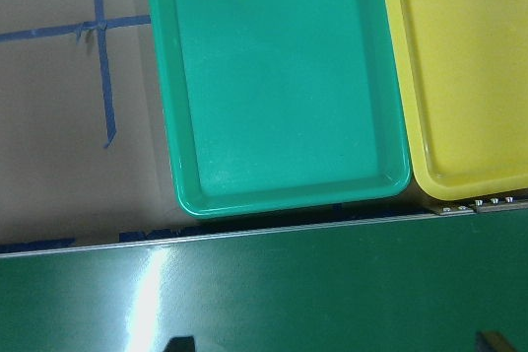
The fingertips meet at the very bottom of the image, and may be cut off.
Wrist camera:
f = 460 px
What lateral and vertical jog brings the TCP onto the line toward the green tray at (280, 90)? Answer in a sentence.
Answer:
In its own frame, the gripper should go toward the green tray at (280, 90) by 1.3 inches left and 4.5 inches up.
Looking down the gripper's axis, how far ahead of the tips is the green tray at (280, 90)? Answer in a sentence.
Answer:
Looking down the gripper's axis, the fingertips are behind the green tray at (280, 90) by 13.9 inches.
